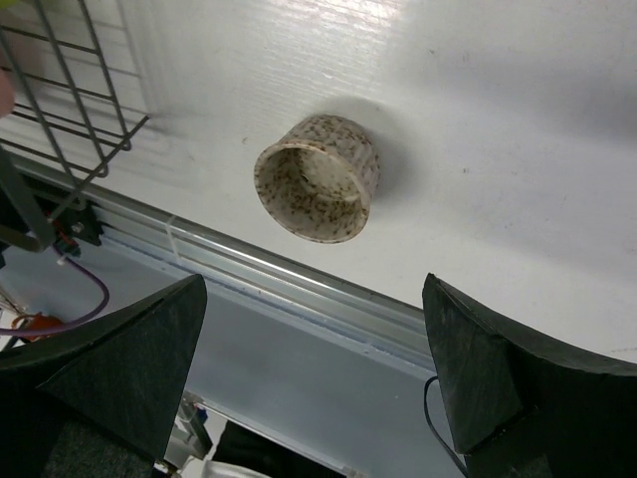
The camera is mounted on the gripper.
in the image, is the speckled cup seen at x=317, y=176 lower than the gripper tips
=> no
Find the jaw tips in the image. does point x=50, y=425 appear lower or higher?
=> lower
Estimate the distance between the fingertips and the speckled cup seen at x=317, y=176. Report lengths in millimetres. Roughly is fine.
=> 124 mm
